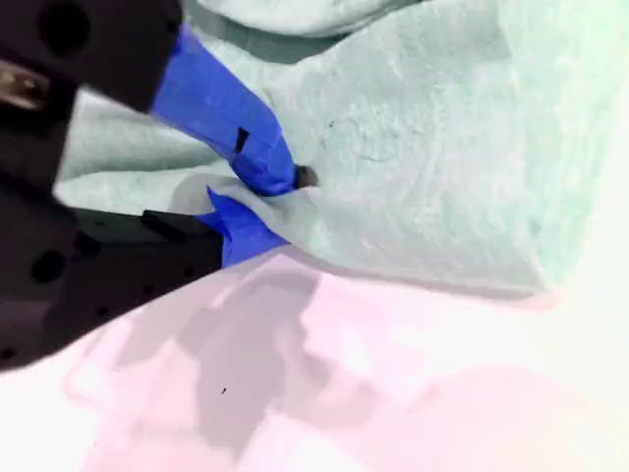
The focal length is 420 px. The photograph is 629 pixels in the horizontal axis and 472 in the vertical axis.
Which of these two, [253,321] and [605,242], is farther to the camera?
[253,321]

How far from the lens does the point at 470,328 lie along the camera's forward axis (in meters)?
0.11

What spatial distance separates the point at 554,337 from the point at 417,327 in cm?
3.4

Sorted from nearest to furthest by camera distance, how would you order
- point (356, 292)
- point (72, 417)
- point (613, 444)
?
point (613, 444) → point (356, 292) → point (72, 417)

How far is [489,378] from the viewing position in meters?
0.11

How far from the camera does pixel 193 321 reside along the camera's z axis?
15.7 centimetres

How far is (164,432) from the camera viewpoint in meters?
0.15

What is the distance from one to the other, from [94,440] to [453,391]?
0.14m

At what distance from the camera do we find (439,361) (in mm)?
115

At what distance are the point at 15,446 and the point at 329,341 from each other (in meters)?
0.16

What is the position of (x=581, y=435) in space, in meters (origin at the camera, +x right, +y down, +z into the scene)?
(0.055, 0.051, 0.098)

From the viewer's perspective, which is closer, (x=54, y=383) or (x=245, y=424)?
(x=245, y=424)

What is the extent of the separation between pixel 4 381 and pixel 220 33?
0.20 meters

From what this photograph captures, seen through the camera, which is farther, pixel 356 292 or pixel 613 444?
pixel 356 292

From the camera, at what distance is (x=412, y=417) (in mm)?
115

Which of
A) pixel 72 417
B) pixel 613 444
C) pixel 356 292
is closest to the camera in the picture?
pixel 613 444

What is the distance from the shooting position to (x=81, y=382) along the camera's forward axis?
0.18 metres

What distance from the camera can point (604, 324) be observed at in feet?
0.33

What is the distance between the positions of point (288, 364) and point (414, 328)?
1.72 inches

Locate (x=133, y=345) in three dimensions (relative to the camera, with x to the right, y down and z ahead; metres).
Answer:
(-0.079, 0.051, 0.168)

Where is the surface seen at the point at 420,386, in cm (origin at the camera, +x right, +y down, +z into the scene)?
(2.3, 4.8, 11.6)

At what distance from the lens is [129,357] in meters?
0.17
